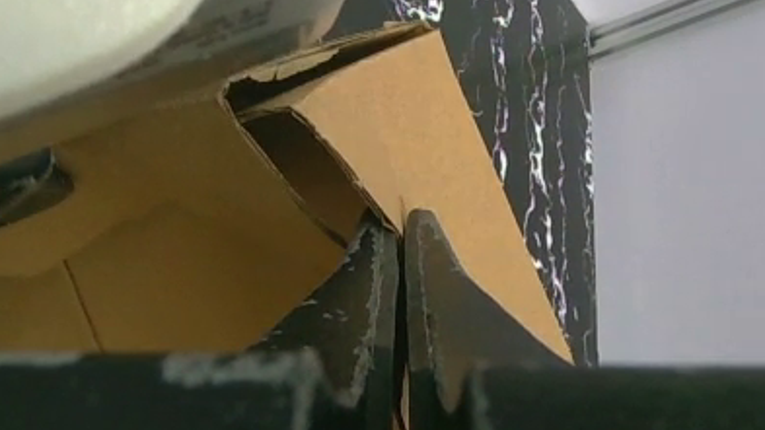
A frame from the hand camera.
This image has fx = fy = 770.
> Is the separation between the made-up cardboard box seen at (137, 271) and the tool tip below 7 centimeters?
No
